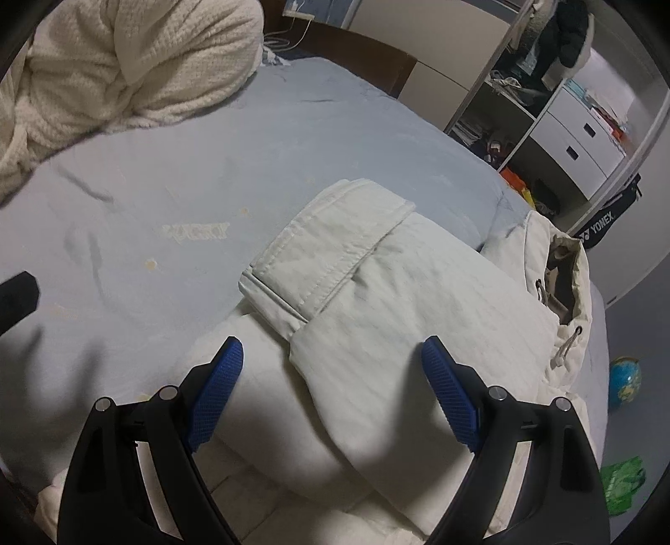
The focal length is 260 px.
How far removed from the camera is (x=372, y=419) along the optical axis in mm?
102

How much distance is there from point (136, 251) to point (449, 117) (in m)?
1.475

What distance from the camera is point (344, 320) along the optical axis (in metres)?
0.116

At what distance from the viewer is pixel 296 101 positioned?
1.712 feet

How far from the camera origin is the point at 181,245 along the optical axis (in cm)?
21.6

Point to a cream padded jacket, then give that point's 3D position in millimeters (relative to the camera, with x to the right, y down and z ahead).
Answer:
(440, 302), at (52, 14, 119)

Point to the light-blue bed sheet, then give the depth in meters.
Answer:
(210, 168), 0.297 meters

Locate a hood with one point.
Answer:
(565,268)

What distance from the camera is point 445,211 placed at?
412 millimetres

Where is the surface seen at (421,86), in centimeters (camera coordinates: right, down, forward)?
(48.3, -103.3, 109.0)

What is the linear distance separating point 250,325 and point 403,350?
0.309 ft

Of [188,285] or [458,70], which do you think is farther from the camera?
[458,70]

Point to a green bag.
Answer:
(620, 482)

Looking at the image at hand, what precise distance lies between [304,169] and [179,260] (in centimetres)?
22.2

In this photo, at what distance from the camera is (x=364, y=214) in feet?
0.449

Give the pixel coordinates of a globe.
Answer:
[624, 380]

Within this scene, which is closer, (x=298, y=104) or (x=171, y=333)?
(x=171, y=333)

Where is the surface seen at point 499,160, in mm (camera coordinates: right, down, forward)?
(1009, -690, 1236)

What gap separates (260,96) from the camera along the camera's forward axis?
499mm

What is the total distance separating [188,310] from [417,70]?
1550 millimetres

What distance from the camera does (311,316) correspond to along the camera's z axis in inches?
4.64

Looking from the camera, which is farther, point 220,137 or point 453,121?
point 453,121
